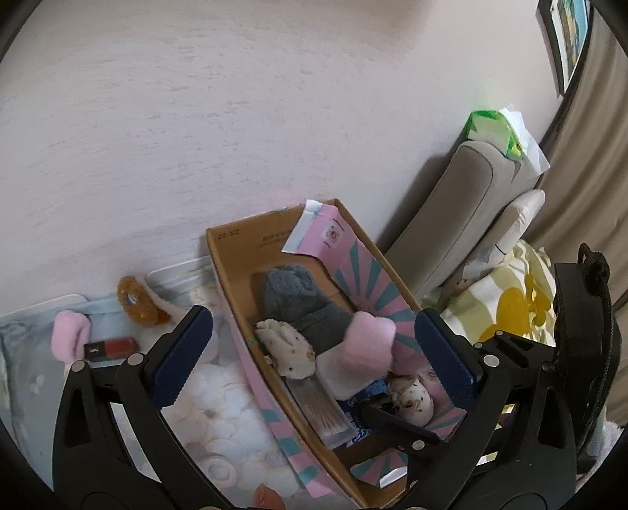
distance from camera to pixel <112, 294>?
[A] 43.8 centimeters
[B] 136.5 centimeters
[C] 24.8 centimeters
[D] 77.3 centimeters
C
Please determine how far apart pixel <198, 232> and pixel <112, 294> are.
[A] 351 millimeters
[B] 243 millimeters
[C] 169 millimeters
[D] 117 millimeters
C
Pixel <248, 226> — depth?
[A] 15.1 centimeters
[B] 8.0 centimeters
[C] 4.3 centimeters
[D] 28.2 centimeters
D
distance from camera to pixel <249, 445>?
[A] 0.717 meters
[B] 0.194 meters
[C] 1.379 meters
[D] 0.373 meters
B
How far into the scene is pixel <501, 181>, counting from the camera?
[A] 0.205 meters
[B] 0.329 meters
B
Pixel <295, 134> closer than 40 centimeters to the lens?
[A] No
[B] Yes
B
